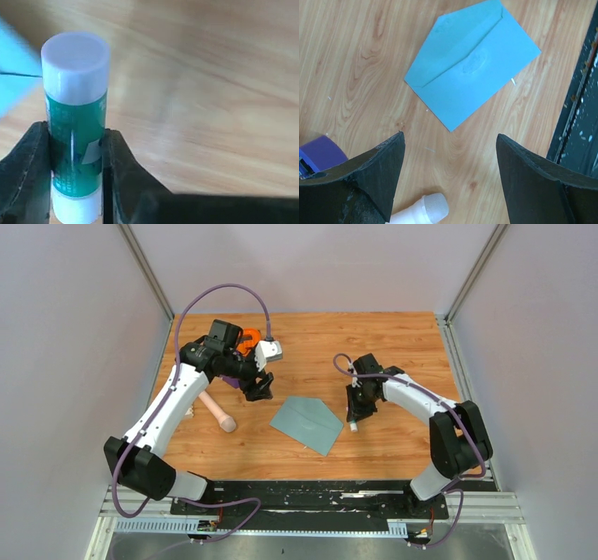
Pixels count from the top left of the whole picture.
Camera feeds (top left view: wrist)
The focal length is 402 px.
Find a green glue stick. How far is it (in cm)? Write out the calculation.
Pixel: (76, 116)
Opposite edges: (49, 129), (104, 129)
Size in pixels = 104 − 49 = 55 px
Physical size ≈ 1.7 cm
Depth = focal length × physical size ÷ size in pixels = 402 × 1.7 ÷ 55 = 12.4 cm
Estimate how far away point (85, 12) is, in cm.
16.7
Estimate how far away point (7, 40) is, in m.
0.18
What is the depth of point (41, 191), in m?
0.10
